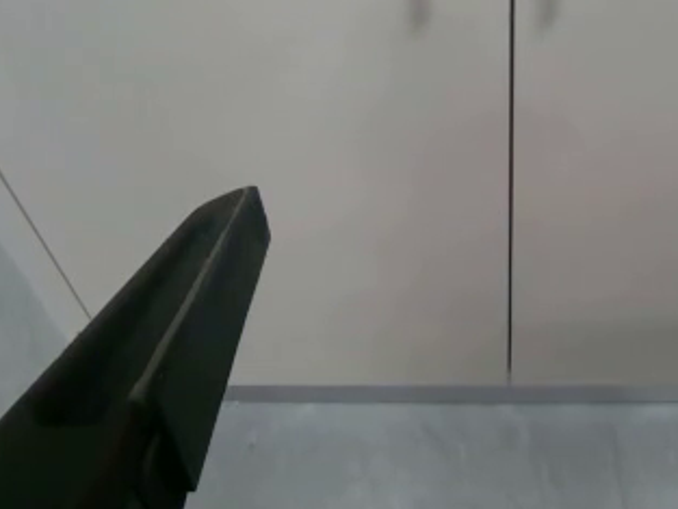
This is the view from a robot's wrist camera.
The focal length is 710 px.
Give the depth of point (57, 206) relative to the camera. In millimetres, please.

About 570 mm

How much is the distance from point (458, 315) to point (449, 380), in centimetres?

About 9.8 cm

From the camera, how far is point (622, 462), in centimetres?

About 69.6 cm

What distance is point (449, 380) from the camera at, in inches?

About 26.2 in

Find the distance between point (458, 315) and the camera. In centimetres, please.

About 59.4 cm

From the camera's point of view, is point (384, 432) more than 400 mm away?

Yes

